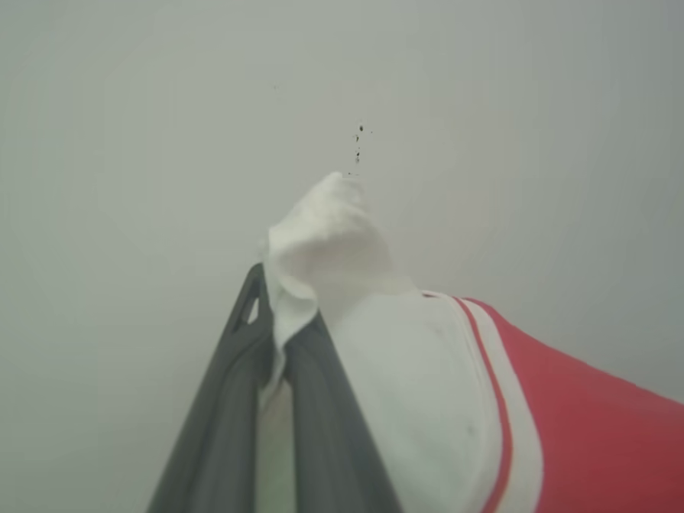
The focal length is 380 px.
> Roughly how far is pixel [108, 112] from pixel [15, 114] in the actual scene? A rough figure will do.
Roughly 0.08 m.
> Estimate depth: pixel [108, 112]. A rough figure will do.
Roughly 0.33 m.
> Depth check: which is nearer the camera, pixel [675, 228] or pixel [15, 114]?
Pixel [15, 114].
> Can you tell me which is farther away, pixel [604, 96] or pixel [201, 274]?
Pixel [604, 96].
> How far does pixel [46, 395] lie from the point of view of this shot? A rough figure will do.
Roughly 0.34 m.
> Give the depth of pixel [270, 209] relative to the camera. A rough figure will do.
Roughly 0.39 m.
